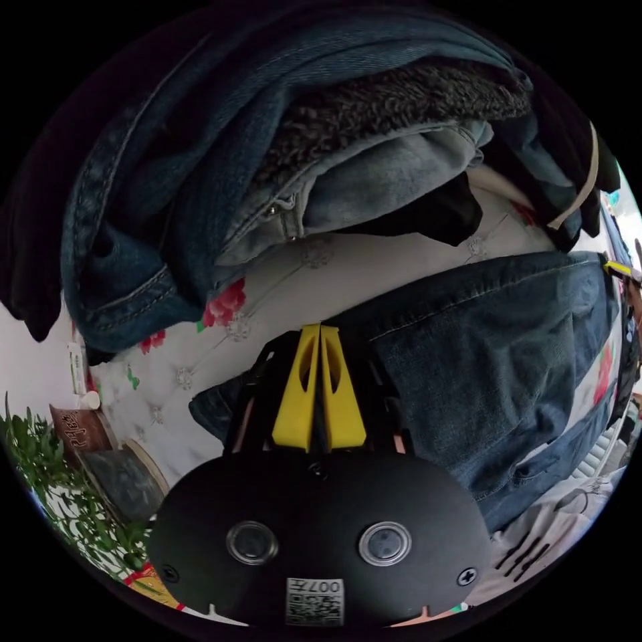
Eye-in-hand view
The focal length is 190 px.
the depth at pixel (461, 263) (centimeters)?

About 15.7 cm.

